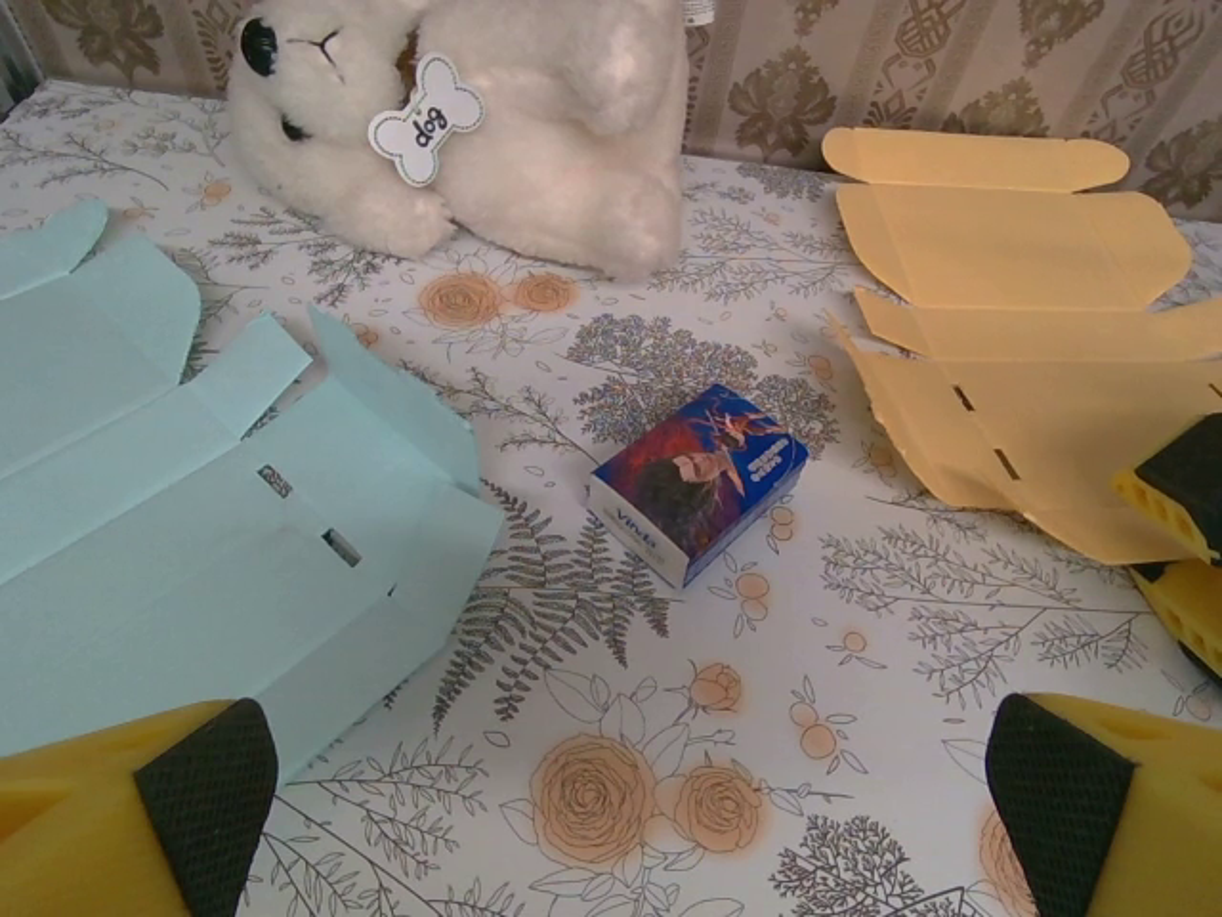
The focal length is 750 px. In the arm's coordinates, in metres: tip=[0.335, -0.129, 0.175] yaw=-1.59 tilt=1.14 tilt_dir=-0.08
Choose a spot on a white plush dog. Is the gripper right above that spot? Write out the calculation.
White plush dog: at (516, 115)
Where the gripper would land: (557, 916)
Error right in the image ≈ -0.038 m
Error up in the image ≈ 0.288 m
Image right, in the arm's axes = (cos(yaw), sin(yaw)) = (cos(-1.59), sin(-1.59)) = (-0.019, -1.000)
Image up, in the arm's axes = (-sin(yaw), cos(yaw)) = (1.000, -0.019)
Move = error right × image right + error up × image up = -0.038 × (-0.019, -1.000) + 0.288 × (1.000, -0.019) = (0.289, 0.033) m
Target = tip + move = (0.335, -0.129) + (0.289, 0.033) = (0.624, -0.096) m
Length of the move = √(0.289² + 0.033²) = 0.291 m
Lined up (within 0.02 m)? 0.291 ≥ 0.02, so no
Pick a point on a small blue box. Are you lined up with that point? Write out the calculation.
Small blue box: at (697, 478)
Where the gripper would land: (557, 916)
Error right in the image ≈ 0.044 m
Error up in the image ≈ 0.140 m
Image right, in the arm's axes = (cos(yaw), sin(yaw)) = (cos(-1.59), sin(-1.59)) = (-0.019, -1.000)
Image up, in the arm's axes = (-sin(yaw), cos(yaw)) = (1.000, -0.019)
Move = error right × image right + error up × image up = 0.044 × (-0.019, -1.000) + 0.140 × (1.000, -0.019) = (0.139, -0.047) m
Target = tip + move = (0.335, -0.129) + (0.139, -0.047) = (0.474, -0.176) m
Length of the move = √(0.139² + (-0.047)²) = 0.147 m
Lined up (within 0.02 m)? 0.147 ≥ 0.02, so no
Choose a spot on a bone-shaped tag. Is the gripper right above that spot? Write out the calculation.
Bone-shaped tag: at (424, 125)
Where the gripper would land: (557, 916)
Error right in the image ≈ -0.079 m
Error up in the image ≈ 0.291 m
Image right, in the arm's axes = (cos(yaw), sin(yaw)) = (cos(-1.59), sin(-1.59)) = (-0.019, -1.000)
Image up, in the arm's axes = (-sin(yaw), cos(yaw)) = (1.000, -0.019)
Move = error right × image right + error up × image up = -0.079 × (-0.019, -1.000) + 0.291 × (1.000, -0.019) = (0.293, 0.073) m
Target = tip + move = (0.335, -0.129) + (0.293, 0.073) = (0.628, -0.056) m
Length of the move = √(0.293² + 0.073²) = 0.302 m
Lined up (within 0.02 m)? 0.302 ≥ 0.02, so no
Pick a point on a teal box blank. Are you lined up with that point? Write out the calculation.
Teal box blank: at (172, 535)
Where the gripper would land: (557, 916)
Error right in the image ≈ -0.149 m
Error up in the image ≈ 0.119 m
Image right, in the arm's axes = (cos(yaw), sin(yaw)) = (cos(-1.59), sin(-1.59)) = (-0.019, -1.000)
Image up, in the arm's axes = (-sin(yaw), cos(yaw)) = (1.000, -0.019)
Move = error right × image right + error up × image up = -0.149 × (-0.019, -1.000) + 0.119 × (1.000, -0.019) = (0.122, 0.147) m
Target = tip + move = (0.335, -0.129) + (0.122, 0.147) = (0.457, 0.018) m
Length of the move = √(0.122² + 0.147²) = 0.191 m
Lined up (within 0.02 m)? 0.191 ≥ 0.02, so no
